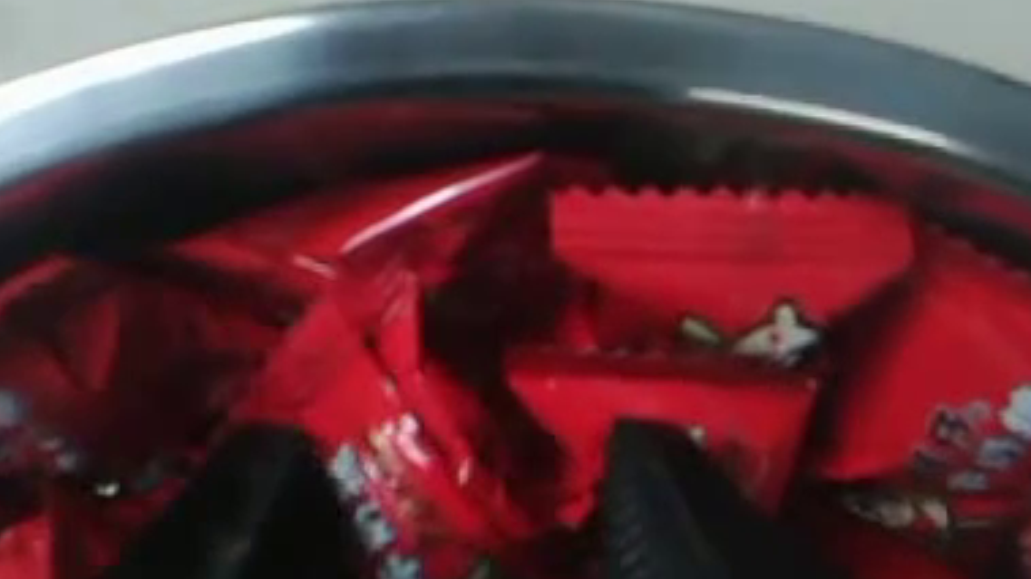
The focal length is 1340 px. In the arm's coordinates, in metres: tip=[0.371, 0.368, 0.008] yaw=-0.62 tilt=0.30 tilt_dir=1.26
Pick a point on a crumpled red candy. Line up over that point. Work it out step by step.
Crumpled red candy: at (417, 447)
Going straight down, the gripper lands at: (456, 515)
Offset right in the image ≈ -0.003 m
Offset up in the image ≈ 0.009 m
Image right, in the arm's axes = (cos(yaw), sin(yaw)) = (cos(-0.62), sin(-0.62)) = (0.814, -0.581)
Image up, in the arm's axes = (-sin(yaw), cos(yaw)) = (0.581, 0.814)
Move = offset right · image right + offset up · image up = -0.003 · (0.814, -0.581) + 0.009 · (0.581, 0.814) = (0.003, 0.009) m
Target = tip + move = (0.371, 0.368) + (0.003, 0.009) = (0.374, 0.377) m
Distance to move = √(0.003² + 0.009²) = 0.009 m
Lined up before the move (within 0.02 m)? 0.009 < 0.02, so yes
